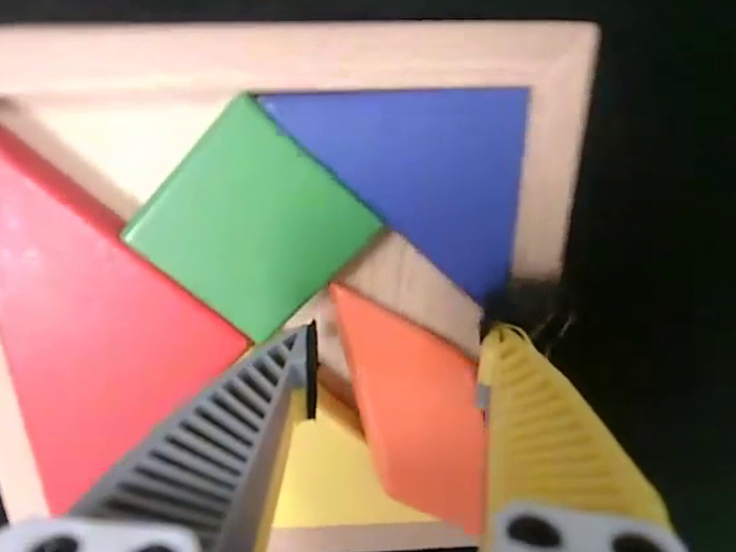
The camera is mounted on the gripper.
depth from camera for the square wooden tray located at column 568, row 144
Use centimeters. That's 11.1 centimeters.
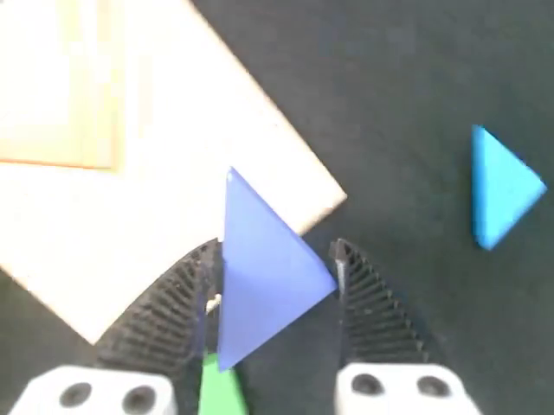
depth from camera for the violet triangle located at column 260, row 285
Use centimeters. That's 12.4 centimeters.
